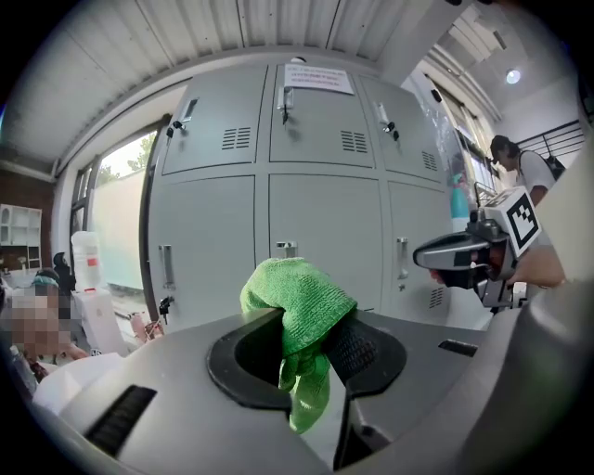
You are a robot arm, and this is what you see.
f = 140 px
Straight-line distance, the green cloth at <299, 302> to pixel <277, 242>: 207mm.
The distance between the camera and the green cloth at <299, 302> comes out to 84mm.
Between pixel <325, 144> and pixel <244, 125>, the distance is 204mm.
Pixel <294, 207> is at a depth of 288mm.
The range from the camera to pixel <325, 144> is 296mm.
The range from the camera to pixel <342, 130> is 302mm.
